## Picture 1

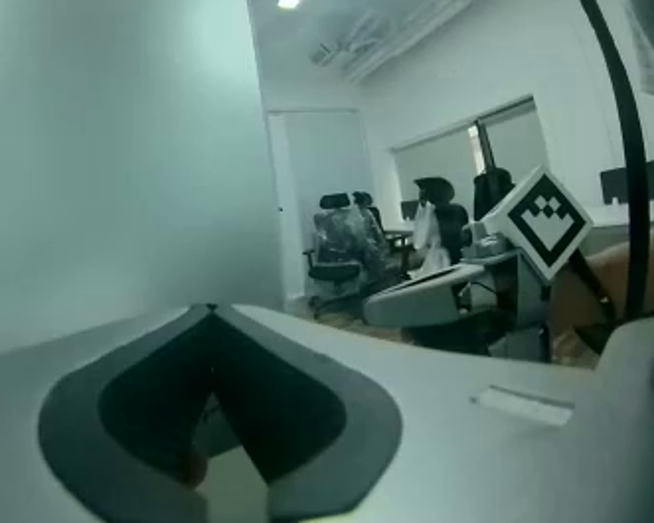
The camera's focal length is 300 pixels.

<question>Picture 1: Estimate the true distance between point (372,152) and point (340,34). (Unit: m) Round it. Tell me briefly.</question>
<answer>That's roughly 1.7 m.</answer>
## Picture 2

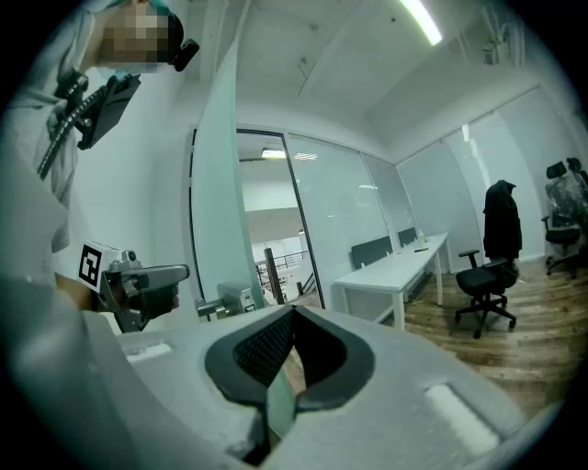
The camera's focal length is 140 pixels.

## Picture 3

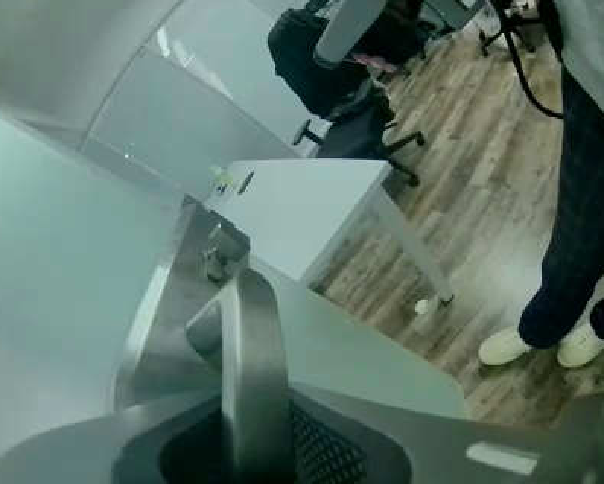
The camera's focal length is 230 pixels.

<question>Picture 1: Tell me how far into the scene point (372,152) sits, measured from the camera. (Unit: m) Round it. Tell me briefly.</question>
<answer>It's roughly 4.1 m from the lens.</answer>
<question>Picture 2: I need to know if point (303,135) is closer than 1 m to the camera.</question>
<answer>no</answer>
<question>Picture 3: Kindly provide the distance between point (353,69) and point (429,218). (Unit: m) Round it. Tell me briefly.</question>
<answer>approx 0.9 m</answer>
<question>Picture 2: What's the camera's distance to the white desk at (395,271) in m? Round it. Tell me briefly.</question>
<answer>It's about 0.9 m away.</answer>
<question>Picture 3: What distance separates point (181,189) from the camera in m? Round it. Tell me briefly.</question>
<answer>Its depth is about 2.3 m.</answer>
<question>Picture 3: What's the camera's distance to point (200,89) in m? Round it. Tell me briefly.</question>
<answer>Approximately 2.1 m.</answer>
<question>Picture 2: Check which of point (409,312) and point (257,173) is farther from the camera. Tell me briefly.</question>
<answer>point (257,173)</answer>
